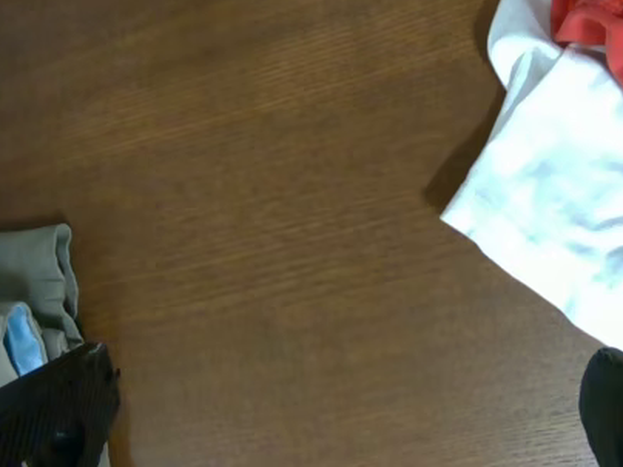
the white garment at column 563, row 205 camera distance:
9in
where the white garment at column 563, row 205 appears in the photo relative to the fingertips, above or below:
above
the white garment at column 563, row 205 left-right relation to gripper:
right
